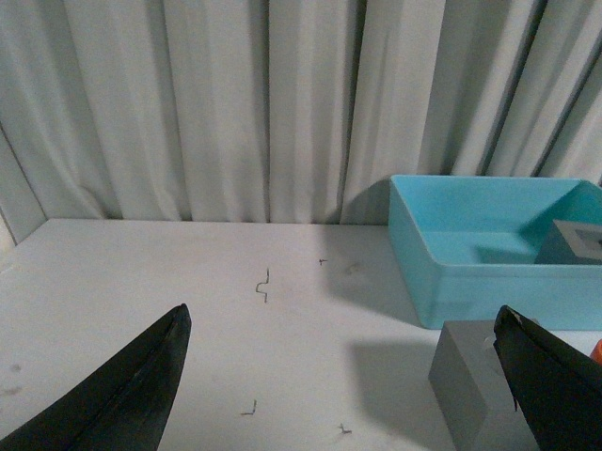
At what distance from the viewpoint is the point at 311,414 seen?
0.358 meters

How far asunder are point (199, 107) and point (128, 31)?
12.5 centimetres

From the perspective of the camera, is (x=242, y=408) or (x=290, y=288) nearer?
(x=242, y=408)

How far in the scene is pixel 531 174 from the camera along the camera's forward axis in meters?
0.601

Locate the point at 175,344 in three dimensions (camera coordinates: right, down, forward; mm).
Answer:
(-30, 27, 89)

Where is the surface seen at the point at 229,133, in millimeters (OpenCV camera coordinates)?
(-106, -145, 559)

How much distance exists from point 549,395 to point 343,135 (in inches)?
20.31

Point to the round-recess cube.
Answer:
(470,376)

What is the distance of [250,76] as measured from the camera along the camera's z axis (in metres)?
0.514

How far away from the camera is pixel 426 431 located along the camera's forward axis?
1.126 feet

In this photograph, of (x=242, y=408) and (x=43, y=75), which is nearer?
(x=242, y=408)

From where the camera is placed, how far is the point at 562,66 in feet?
1.607

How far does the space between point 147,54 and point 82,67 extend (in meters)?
0.090

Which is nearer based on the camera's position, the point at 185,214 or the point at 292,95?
the point at 292,95

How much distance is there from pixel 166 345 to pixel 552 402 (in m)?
0.085

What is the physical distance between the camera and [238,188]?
61.9 cm

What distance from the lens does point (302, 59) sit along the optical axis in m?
0.489

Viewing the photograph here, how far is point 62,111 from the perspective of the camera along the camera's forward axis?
55.2 centimetres
